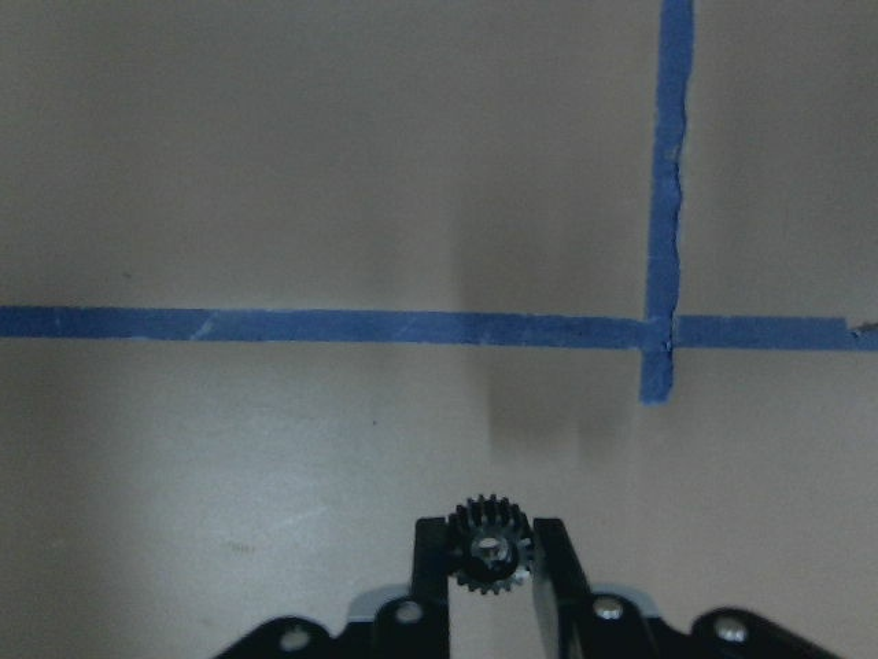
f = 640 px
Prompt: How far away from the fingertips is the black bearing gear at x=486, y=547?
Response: 0.2 inches

